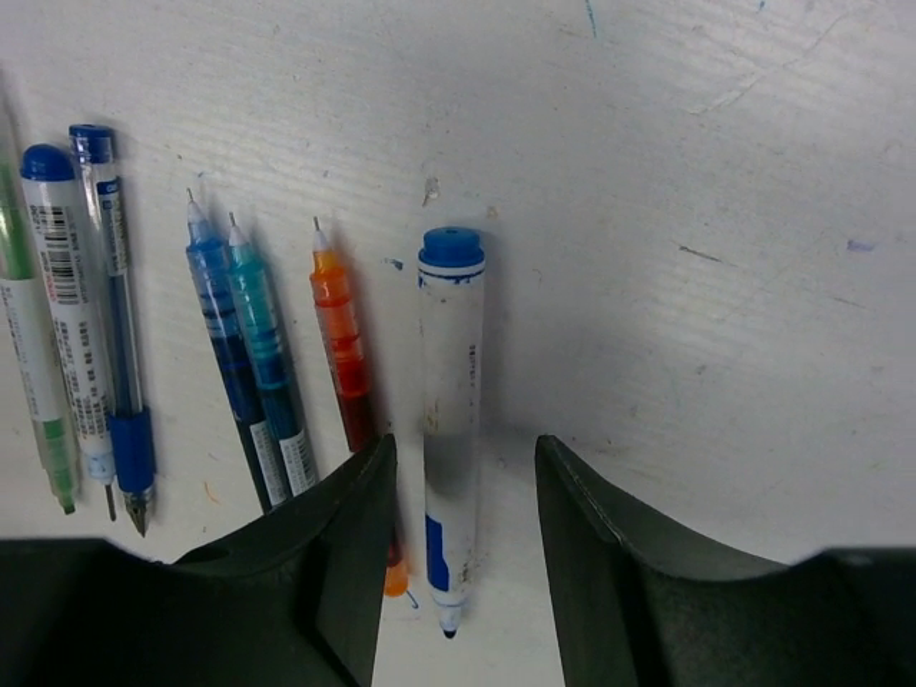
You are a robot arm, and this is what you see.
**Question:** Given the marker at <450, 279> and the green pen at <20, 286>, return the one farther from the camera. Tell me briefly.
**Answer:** The green pen, by depth.

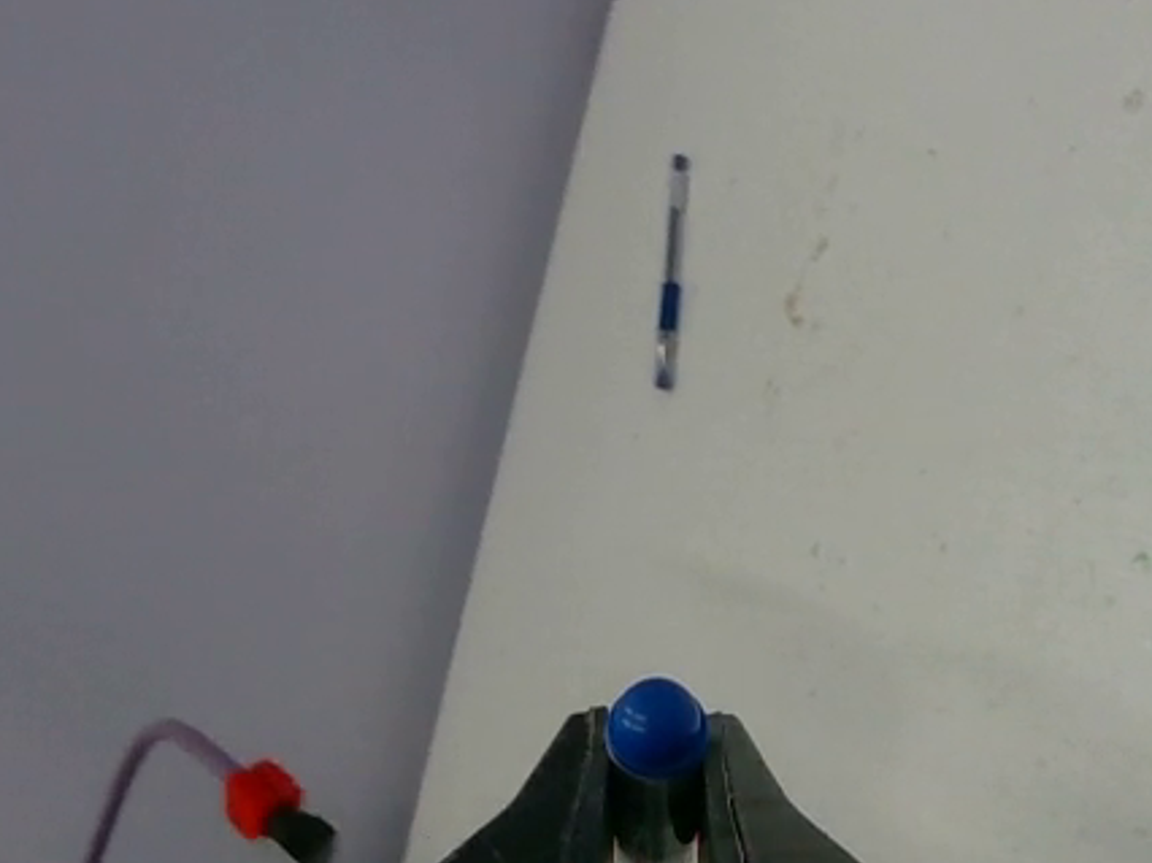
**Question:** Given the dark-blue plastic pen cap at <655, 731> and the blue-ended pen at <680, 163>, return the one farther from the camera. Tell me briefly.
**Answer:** The blue-ended pen, by depth.

